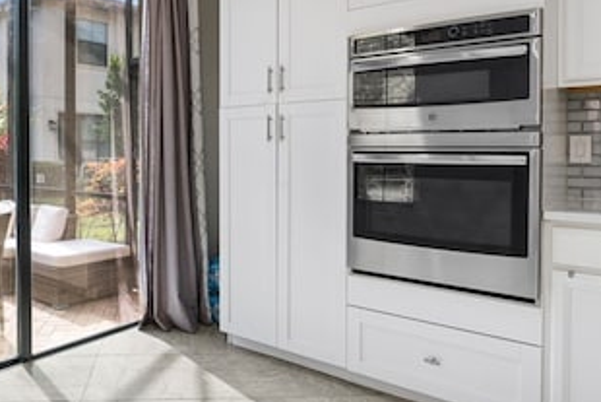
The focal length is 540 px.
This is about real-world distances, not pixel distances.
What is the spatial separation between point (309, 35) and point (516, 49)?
0.92 meters

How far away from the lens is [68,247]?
287cm

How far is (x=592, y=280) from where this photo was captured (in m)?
2.12

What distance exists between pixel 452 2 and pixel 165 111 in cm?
169

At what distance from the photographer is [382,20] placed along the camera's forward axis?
2.38 metres

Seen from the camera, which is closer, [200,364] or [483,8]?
[483,8]

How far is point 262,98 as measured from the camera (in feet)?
9.08

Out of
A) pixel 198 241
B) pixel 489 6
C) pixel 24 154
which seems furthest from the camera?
pixel 198 241

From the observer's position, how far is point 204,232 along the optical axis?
3.47 m

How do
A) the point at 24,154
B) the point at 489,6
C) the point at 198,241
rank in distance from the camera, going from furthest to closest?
the point at 198,241 → the point at 24,154 → the point at 489,6

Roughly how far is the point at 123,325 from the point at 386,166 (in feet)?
6.22

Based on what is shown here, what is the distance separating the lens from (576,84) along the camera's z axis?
2.28 meters

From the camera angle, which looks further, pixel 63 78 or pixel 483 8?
pixel 63 78

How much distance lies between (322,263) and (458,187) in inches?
29.1

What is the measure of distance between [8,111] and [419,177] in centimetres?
198

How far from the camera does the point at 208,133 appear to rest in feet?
12.1

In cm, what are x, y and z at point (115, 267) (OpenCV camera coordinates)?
(-113, 39, 317)

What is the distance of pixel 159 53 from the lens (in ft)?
10.1

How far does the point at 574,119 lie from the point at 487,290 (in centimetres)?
89

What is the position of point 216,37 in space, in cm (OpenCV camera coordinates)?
(-61, -116, 368)

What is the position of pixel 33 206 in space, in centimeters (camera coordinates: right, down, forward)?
(-140, 3, 265)

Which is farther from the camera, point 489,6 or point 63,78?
point 63,78

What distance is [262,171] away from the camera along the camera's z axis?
2814mm
